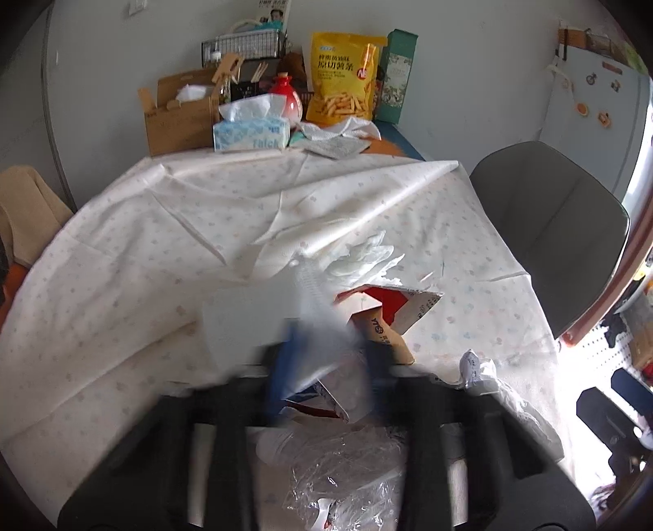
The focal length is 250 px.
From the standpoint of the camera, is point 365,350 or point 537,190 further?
point 537,190

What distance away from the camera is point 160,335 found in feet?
0.52

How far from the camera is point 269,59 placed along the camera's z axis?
23.31 inches

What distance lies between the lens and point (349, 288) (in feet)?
0.45

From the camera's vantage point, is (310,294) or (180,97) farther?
(180,97)

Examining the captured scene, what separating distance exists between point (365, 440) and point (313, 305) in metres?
0.07

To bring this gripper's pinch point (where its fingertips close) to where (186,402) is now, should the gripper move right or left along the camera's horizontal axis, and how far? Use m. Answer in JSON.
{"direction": "left", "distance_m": 0.044}

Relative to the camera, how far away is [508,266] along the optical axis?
262mm

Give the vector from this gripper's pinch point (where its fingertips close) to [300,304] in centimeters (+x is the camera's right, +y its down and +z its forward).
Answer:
(-1.3, -1.2, 0.2)

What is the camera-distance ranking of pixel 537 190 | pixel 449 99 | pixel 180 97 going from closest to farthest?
pixel 180 97 < pixel 537 190 < pixel 449 99

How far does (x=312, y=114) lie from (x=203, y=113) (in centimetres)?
33.5

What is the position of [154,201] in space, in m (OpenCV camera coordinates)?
(-0.247, -0.085, 0.292)

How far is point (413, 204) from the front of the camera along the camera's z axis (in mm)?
336

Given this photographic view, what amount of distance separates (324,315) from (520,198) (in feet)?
2.11

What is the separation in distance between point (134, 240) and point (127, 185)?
0.16 m

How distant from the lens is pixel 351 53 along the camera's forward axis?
0.50 meters

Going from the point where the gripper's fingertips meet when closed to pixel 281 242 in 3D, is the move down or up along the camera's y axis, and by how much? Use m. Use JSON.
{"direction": "up", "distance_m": 0.053}

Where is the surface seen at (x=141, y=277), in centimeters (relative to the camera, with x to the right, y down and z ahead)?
(-18.1, 1.6, 19.7)

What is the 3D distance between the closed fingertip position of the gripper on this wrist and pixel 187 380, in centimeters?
10.9

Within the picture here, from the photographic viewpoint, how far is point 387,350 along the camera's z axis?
92 mm

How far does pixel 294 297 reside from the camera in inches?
5.50

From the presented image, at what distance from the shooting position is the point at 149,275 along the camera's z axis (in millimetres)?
201

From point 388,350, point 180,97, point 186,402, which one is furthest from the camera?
point 180,97

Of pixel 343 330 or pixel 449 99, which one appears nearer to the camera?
pixel 343 330

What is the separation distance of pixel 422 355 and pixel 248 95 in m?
0.77

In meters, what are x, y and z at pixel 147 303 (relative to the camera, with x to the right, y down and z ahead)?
(-0.155, 0.037, 0.176)

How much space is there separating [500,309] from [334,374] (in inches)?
7.79
